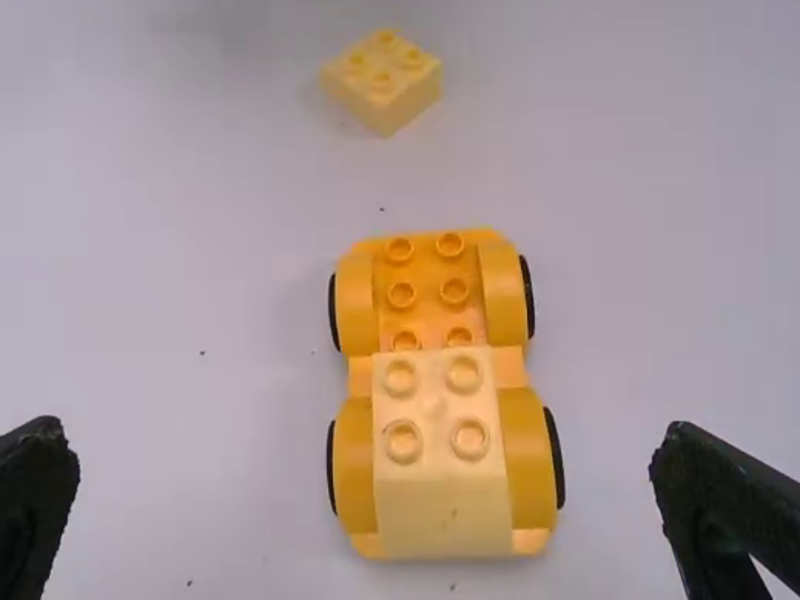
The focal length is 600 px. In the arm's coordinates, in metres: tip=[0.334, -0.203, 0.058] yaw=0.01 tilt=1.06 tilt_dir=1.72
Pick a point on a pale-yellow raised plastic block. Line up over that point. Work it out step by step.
Pale-yellow raised plastic block: pixel (443, 495)
Where the gripper would land: (420, 515)
Gap right in the picture ≈ 0.006 m
Gap up in the picture ≈ 0.004 m
Picture right, in the arm's axes = (cos(yaw), sin(yaw)) = (cos(0.01), sin(0.01)) = (1.000, 0.010)
Picture up, in the arm's axes = (-sin(yaw), cos(yaw)) = (-0.010, 1.000)
Move = gap right × picture right + gap up × picture up = 0.006 × (1.000, 0.010) + 0.004 × (-0.010, 1.000) = (0.006, 0.004) m
New position = tip + move = (0.334, -0.203) + (0.006, 0.004) = (0.340, -0.199) m
Distance to move = √(0.006² + 0.004²) = 0.007 m
Lined up before the move (within 0.02 m)? 0.007 < 0.02, so yes
